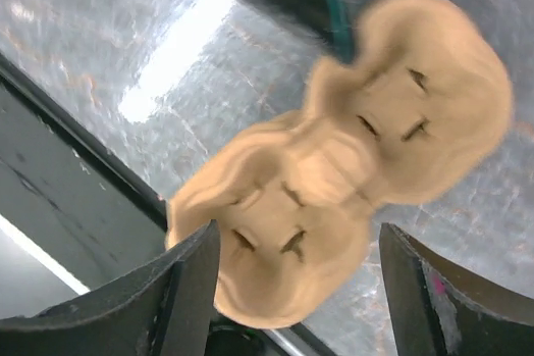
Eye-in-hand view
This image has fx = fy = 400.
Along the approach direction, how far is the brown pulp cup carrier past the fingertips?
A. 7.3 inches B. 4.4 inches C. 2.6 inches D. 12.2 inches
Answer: B
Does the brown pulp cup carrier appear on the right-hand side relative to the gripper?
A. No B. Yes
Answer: B
